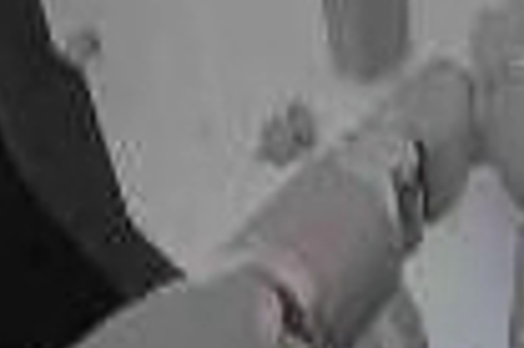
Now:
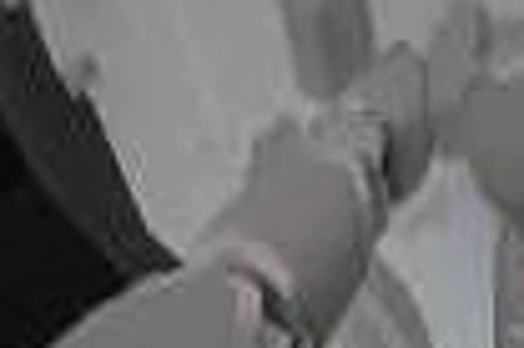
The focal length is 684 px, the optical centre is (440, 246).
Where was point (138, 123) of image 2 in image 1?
[136, 103]
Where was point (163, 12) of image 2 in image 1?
out of view
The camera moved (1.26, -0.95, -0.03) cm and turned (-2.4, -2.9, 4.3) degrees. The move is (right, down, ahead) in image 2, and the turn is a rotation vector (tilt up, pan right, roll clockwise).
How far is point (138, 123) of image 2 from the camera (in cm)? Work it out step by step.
Match in image 1: (136, 103)
Lens distortion: too large to triangulate
Depth: about 32.6 cm
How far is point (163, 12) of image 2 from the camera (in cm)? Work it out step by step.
Match in image 1: out of view, so can't triangulate
Depth: about 23.5 cm
